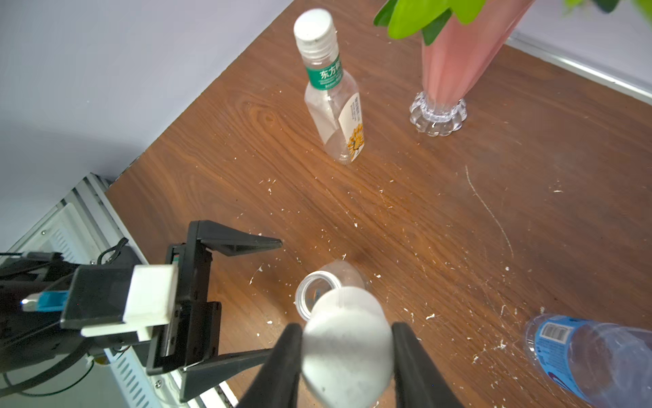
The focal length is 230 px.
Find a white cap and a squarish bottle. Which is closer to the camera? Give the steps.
White cap: pixel (347, 348), depth ~ 8.6 cm
Squarish bottle: pixel (333, 103), depth ~ 28.3 cm
Depths: 8.6 < 28.3
Closer to the camera: white cap
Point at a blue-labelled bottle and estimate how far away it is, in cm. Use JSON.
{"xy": [593, 357], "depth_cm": 18.9}
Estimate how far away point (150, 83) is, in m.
0.46
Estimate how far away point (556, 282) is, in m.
0.31
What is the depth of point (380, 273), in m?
0.34
